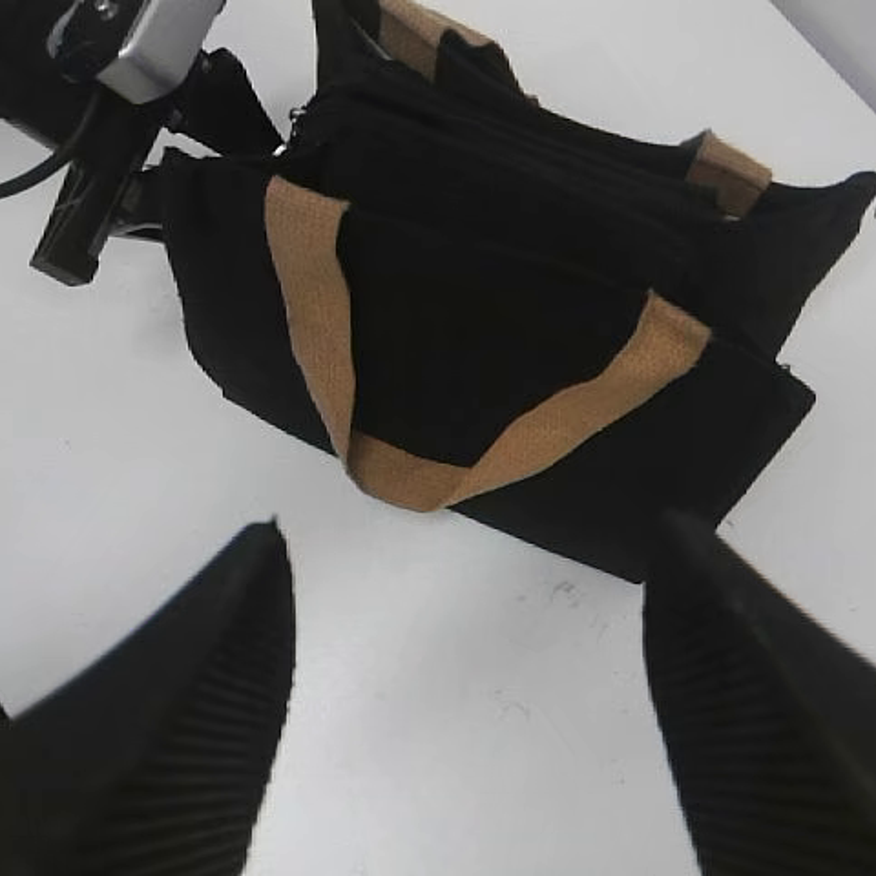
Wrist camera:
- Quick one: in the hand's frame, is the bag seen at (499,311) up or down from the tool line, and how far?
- 2.4 cm down
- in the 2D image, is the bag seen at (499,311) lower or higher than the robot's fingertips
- higher
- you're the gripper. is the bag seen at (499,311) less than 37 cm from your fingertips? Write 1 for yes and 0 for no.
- 1
